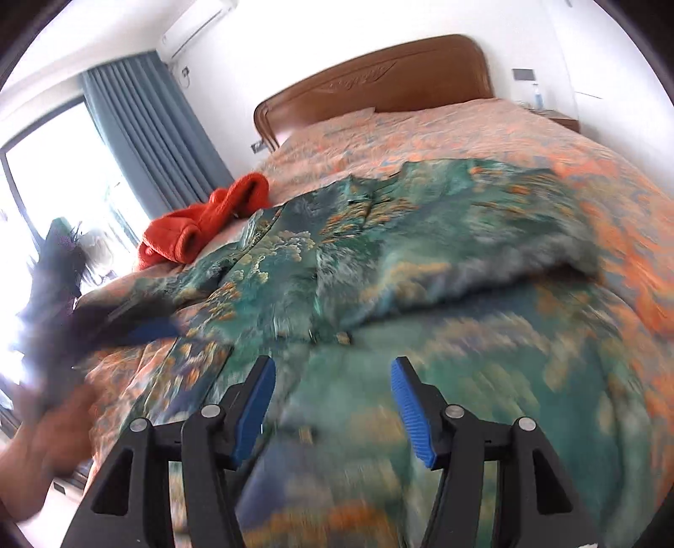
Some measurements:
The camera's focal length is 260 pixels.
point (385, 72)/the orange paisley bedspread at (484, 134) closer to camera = the orange paisley bedspread at (484, 134)
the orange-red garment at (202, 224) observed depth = 0.750m
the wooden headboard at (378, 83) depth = 1.369m
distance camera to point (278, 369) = 0.224m
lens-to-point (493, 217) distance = 0.215m
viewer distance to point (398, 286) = 0.211m
